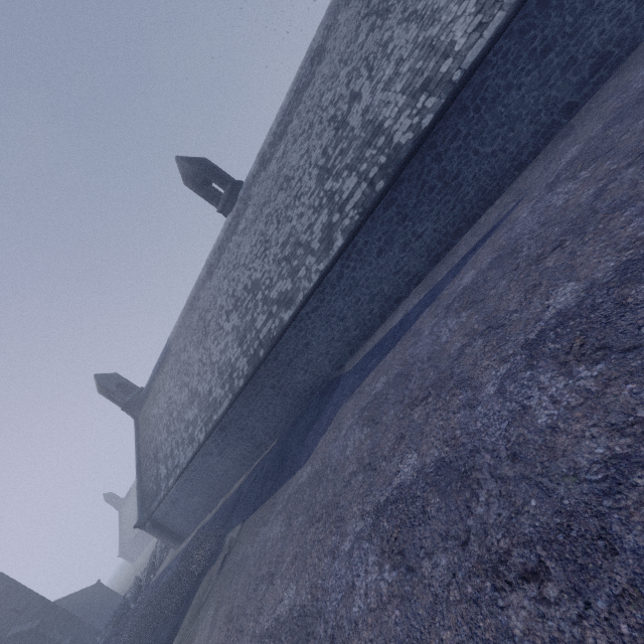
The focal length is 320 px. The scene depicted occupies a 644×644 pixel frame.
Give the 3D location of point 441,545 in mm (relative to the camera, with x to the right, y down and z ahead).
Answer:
(1331, 2499, 3594)

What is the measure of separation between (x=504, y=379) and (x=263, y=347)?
1045cm

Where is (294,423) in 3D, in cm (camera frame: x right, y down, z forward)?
(-124, 454, 1447)

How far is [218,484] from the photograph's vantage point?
18344mm

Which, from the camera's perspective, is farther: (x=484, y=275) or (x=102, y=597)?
(x=102, y=597)

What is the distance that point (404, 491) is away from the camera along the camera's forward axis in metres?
4.75

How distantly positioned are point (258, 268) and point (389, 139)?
7.86 m

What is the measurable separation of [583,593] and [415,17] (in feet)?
43.9

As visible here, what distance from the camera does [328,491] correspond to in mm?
6980

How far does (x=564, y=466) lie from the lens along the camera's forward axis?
2.97m

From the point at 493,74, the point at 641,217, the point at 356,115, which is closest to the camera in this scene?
the point at 641,217

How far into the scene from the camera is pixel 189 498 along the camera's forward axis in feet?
64.4

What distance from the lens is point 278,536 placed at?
7840 millimetres

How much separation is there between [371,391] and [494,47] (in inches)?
362

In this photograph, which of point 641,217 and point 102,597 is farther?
point 102,597

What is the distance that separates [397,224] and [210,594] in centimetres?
1261

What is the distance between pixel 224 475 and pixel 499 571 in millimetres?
17670

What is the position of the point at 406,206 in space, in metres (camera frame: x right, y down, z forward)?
(2.61, -3.58, 10.00)

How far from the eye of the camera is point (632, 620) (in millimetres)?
2016

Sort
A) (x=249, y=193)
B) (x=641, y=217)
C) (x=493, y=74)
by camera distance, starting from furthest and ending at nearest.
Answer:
(x=249, y=193), (x=493, y=74), (x=641, y=217)

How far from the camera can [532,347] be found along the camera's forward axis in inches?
169

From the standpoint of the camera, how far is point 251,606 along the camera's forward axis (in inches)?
266

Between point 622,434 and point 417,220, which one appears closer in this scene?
point 622,434
